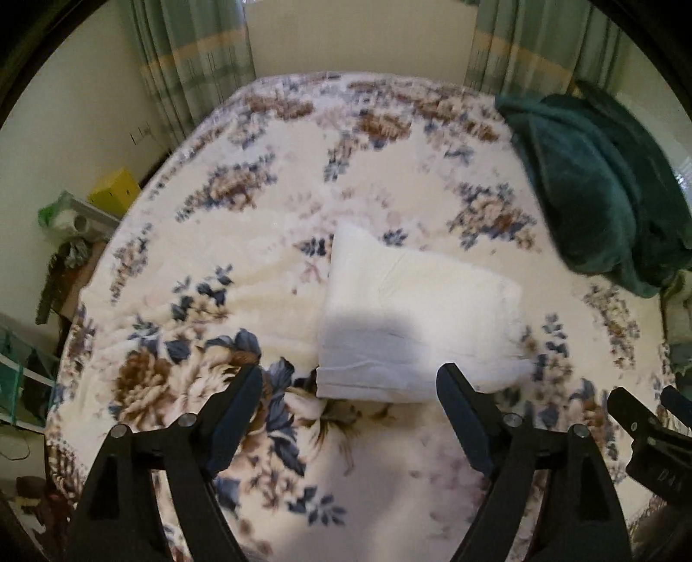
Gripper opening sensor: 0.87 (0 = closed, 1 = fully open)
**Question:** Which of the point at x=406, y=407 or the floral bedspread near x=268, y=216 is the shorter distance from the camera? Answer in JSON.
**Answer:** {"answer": "point at x=406, y=407"}

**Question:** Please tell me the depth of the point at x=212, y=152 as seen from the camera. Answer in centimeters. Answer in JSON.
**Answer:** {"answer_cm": 51.6}

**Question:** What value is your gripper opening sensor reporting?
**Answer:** My gripper opening sensor reads 0.87.

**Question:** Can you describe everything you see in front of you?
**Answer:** I see a bed with a pale floral cover and a piece of white fabric lying near the middle of it. Dark green fabric is heaped on the right, and a yellow object and some clutter sit off to the left. Curtains hang at the far side, and black gripper fingers reach in from the bottom of the view.

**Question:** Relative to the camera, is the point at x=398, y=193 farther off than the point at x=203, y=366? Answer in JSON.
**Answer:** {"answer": true}

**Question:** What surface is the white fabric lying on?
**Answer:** It is lying on a bed.

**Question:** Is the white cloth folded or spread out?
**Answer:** Folded

